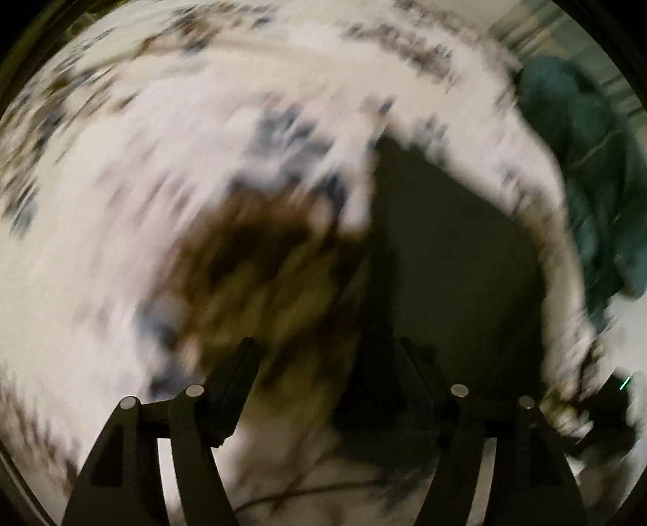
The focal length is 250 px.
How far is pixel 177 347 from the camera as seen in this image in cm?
15.2

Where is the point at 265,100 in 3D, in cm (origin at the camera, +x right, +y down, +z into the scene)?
(-5.9, -16.7, 19.7)

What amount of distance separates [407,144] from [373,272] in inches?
6.27

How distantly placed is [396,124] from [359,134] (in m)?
0.061

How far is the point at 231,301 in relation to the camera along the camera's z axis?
0.170 metres

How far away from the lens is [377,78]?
254mm

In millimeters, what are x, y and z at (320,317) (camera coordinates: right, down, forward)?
(-4, 34, 189)

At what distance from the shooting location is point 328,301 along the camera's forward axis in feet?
0.634

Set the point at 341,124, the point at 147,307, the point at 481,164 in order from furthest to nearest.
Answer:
the point at 481,164 > the point at 341,124 > the point at 147,307

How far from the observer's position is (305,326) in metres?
0.185

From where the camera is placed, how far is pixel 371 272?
208 millimetres

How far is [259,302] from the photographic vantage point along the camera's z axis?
0.176m

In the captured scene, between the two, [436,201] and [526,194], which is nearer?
[436,201]

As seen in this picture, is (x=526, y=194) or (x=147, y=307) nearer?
(x=147, y=307)

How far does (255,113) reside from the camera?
0.629ft

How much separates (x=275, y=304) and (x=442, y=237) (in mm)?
179

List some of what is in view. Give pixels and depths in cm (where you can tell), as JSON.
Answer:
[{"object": "green garment", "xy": [599, 170]}, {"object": "black garment", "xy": [453, 259], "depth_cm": 23.8}]

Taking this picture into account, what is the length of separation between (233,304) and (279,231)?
0.213 ft
